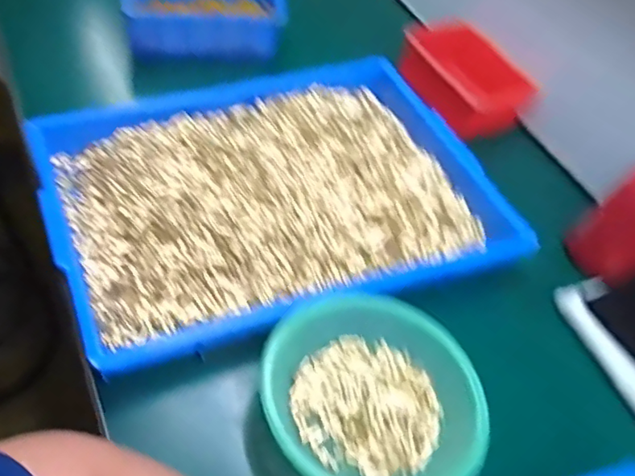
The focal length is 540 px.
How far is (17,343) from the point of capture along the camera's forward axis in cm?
116.0

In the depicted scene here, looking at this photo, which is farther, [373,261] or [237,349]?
[373,261]

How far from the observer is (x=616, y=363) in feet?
1.752

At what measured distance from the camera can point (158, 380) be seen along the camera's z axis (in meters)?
0.427

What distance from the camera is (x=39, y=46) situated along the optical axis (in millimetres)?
1471

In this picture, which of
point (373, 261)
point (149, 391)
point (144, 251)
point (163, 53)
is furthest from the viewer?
point (163, 53)

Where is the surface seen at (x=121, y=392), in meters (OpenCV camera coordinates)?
(-0.159, 0.126, 0.411)

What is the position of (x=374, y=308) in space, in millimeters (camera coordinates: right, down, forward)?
(44, 59, 464)

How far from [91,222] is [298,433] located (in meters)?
0.277

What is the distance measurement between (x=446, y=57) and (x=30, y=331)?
3.357ft

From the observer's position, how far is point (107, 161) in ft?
1.798

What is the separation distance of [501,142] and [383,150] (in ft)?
0.744

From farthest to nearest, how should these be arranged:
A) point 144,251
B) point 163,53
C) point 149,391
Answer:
point 163,53 > point 144,251 > point 149,391

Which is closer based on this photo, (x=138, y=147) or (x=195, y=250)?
(x=195, y=250)

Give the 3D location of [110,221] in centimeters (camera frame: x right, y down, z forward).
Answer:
(-19.8, -1.6, 49.6)

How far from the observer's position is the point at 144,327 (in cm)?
43.8

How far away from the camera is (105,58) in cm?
154.4

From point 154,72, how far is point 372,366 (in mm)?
491

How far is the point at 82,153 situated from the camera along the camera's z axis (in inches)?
21.80

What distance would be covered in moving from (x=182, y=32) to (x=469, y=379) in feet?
1.749

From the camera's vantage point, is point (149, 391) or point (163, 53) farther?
point (163, 53)

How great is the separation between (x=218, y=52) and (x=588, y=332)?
523 mm

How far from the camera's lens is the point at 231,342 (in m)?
0.449
